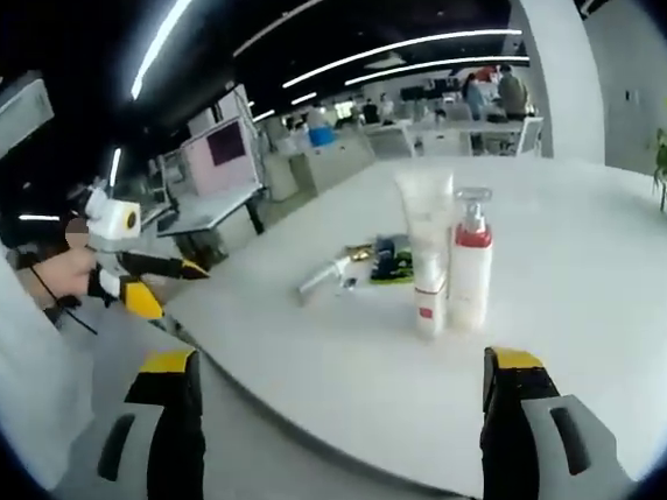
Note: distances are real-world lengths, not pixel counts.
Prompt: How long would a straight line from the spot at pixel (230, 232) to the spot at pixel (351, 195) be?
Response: I'd say 154.3 cm.

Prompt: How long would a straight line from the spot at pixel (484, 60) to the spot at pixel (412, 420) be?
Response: I'd say 514.8 cm.

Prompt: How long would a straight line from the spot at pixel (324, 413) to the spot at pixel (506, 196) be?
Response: I'd say 64.7 cm.

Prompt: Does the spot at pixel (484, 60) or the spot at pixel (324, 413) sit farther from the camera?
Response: I'd go with the spot at pixel (484, 60).

